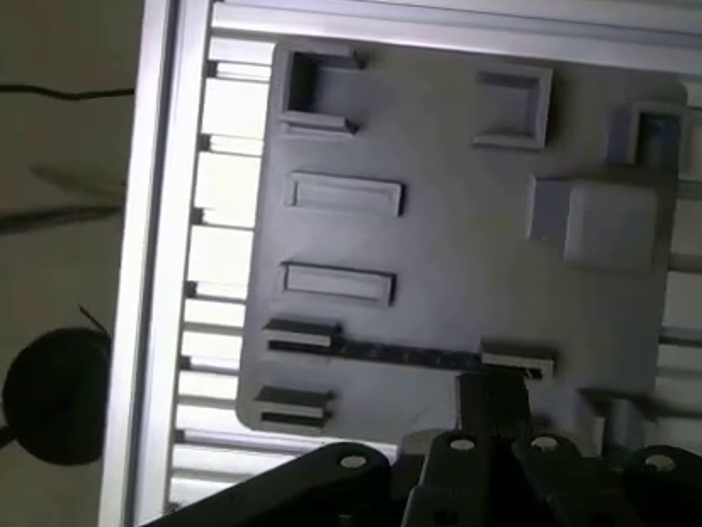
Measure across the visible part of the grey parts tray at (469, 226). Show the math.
Real size ≈ 21.5 cm
Edge pixels: (257, 230), (666, 272)
Size in the image = sqrt((666 - 257)^2 + (272 - 230)^2) = 411 px
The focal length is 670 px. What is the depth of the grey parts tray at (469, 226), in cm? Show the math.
Depth = focal length * real size / size in the image = 670 * 21.5 / 411 = 35.0 cm
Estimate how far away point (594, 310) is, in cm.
35.1
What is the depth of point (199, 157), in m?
0.36
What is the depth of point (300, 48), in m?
0.31
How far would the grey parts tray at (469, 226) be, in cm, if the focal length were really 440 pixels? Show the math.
Depth = focal length * real size / size in the image = 440 * 21.5 / 411 = 23.0 cm
